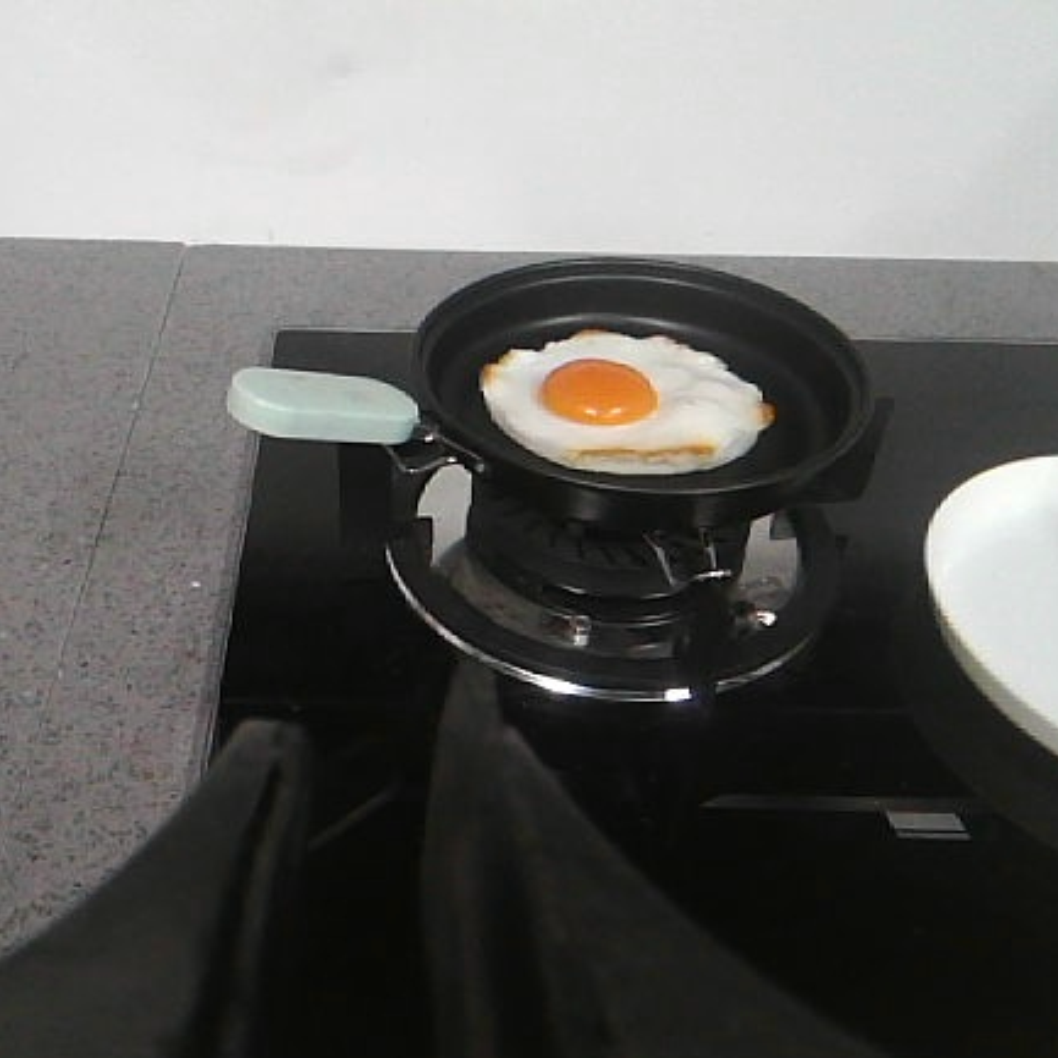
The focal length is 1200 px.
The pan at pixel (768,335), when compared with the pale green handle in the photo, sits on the right.
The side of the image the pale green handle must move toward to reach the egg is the right.
